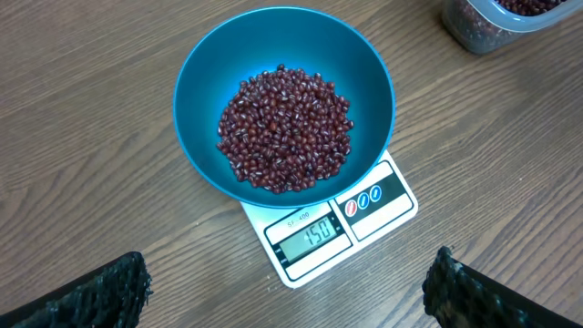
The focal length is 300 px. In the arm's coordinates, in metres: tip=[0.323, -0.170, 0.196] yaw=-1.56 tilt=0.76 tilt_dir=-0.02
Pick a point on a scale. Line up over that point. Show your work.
Scale: at (311, 236)
Spot straight below the gripper: (285, 261)
Error right in the picture ~ 0.024 m
Error up in the picture ~ 0.023 m
Picture right, in the arm's axes = (cos(yaw), sin(yaw)) = (cos(-1.56), sin(-1.56)) = (0.011, -1.000)
Picture up, in the arm's axes = (-sin(yaw), cos(yaw)) = (1.000, 0.011)
Move = error right * picture right + error up * picture up = 0.024 * (0.011, -1.000) + 0.023 * (1.000, 0.011) = (0.023, -0.024) m
Goal = tip + move = (0.323, -0.170) + (0.023, -0.024) = (0.346, -0.194) m
Distance to move = sqrt(0.023**2 + (-0.024)**2) = 0.033 m
Lined up to begin with (within 0.02 m)? 0.033 >= 0.02, so no
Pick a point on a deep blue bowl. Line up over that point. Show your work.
Deep blue bowl: at (294, 36)
Spot straight below the gripper: (285, 261)
Error right in the picture ~ 0.005 m
Error up in the picture ~ 0.197 m
Picture right, in the arm's axes = (cos(yaw), sin(yaw)) = (cos(-1.56), sin(-1.56)) = (0.011, -1.000)
Picture up, in the arm's axes = (-sin(yaw), cos(yaw)) = (1.000, 0.011)
Move = error right * picture right + error up * picture up = 0.005 * (0.011, -1.000) + 0.197 * (1.000, 0.011) = (0.197, -0.003) m
Goal = tip + move = (0.323, -0.170) + (0.197, -0.003) = (0.520, -0.173) m
Distance to move = sqrt(0.197**2 + (-0.003)**2) = 0.197 m
Lined up to begin with (within 0.02 m)? 0.197 >= 0.02, so no
